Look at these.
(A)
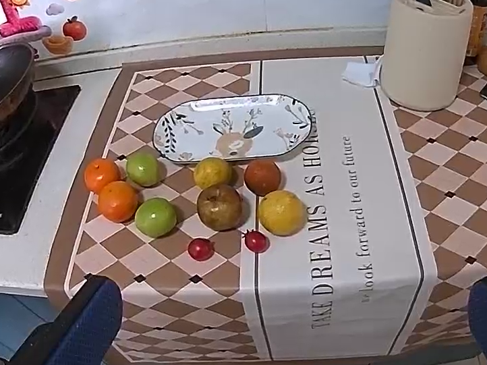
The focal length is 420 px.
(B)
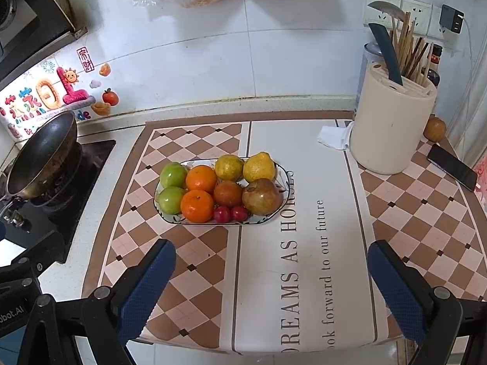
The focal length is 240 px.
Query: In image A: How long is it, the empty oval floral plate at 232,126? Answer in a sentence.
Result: It's about 28.5 centimetres long.
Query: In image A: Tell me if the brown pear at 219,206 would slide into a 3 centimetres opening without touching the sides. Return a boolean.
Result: False
